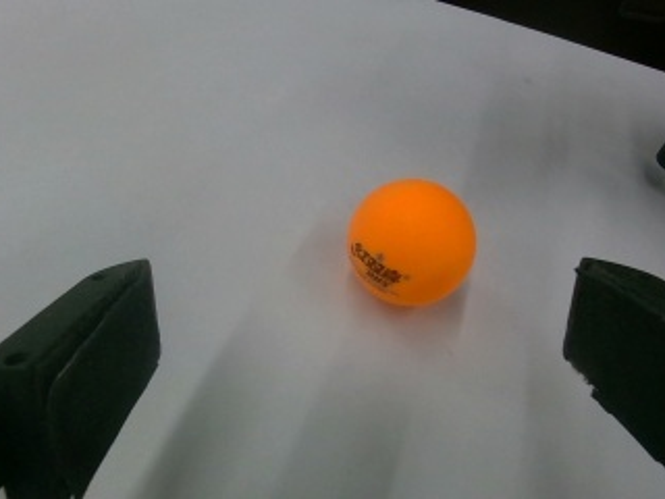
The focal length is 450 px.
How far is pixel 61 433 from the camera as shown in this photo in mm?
59

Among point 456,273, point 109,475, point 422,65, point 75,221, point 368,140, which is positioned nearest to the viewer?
point 109,475

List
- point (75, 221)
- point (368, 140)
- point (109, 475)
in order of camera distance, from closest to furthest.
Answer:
point (109, 475) < point (75, 221) < point (368, 140)

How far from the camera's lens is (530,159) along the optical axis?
0.23 m

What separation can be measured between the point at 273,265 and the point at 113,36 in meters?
0.18

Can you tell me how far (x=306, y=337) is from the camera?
5.57 inches

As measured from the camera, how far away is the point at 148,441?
113 millimetres

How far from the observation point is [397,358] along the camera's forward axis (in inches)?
5.61

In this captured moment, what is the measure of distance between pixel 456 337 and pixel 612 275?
79 millimetres

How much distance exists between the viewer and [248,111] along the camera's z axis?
215 millimetres

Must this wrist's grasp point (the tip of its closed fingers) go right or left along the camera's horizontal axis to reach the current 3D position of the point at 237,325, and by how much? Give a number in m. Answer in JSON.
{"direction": "left", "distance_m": 0.034}

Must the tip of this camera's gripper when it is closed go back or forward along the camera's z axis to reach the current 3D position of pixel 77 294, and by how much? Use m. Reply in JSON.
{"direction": "back", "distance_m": 0.042}

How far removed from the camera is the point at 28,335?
0.201 ft

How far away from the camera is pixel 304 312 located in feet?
0.48

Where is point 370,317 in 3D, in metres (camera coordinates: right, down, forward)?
(0.013, 0.022, 0.151)

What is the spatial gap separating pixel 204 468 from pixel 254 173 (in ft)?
0.38

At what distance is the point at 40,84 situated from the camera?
0.20 metres

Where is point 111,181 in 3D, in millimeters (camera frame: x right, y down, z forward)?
(-86, -26, 170)

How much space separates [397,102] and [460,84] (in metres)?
0.05

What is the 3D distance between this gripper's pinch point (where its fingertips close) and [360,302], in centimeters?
4.1

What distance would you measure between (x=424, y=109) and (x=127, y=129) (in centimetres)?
15.0

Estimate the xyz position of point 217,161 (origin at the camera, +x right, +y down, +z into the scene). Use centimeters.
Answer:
(-4.9, -3.7, 18.8)

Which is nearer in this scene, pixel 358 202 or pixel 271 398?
pixel 271 398

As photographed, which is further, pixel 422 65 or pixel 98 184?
pixel 422 65

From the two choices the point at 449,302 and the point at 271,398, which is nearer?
the point at 271,398

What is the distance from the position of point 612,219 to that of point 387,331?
0.13 m

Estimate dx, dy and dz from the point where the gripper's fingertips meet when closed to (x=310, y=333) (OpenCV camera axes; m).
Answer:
(-0.012, 0.019, 0.029)
